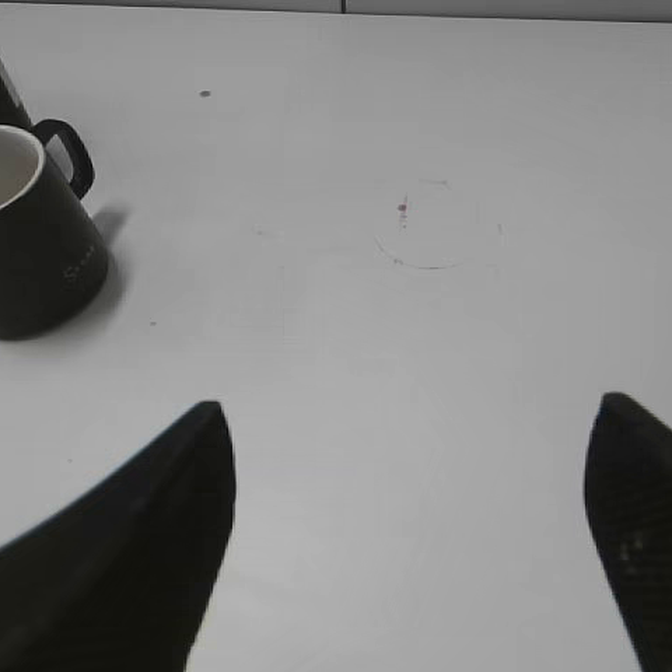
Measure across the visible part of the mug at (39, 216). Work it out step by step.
True size ≈ 13.0 cm
Opposite edges: (39, 122), (39, 331)
Size in the image = 331 − 122 = 209 px
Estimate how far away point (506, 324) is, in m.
0.408
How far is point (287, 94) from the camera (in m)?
0.550
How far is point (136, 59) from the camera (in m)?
0.581
